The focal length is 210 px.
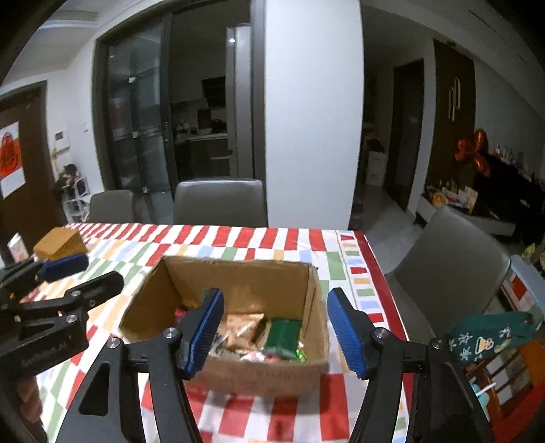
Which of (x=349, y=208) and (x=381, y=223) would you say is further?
(x=381, y=223)

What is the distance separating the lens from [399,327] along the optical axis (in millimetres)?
332

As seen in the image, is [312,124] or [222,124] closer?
[312,124]

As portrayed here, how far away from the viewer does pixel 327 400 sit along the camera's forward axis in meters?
0.235

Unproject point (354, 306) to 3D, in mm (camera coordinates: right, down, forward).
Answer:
(161, 146, 391)

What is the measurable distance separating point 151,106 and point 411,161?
9.587 ft

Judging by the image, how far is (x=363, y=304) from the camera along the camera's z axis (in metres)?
0.394

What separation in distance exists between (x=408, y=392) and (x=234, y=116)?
168.8cm

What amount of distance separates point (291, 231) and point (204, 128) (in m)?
3.396

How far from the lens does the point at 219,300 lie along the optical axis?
0.113 m

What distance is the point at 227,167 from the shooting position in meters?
3.280

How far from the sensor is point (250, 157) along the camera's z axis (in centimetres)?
138.5

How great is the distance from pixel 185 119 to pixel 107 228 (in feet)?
10.721

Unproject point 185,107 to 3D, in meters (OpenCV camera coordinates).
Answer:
(-1.563, -2.225, 2.935)

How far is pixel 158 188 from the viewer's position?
1.597m

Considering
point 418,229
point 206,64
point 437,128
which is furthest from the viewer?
point 206,64

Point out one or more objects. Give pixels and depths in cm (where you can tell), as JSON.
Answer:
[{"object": "green patterned sock-like cloth", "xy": [487, 336]}, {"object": "green pack", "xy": [283, 336], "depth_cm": 31.7}]

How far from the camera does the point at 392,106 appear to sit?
2.476 metres
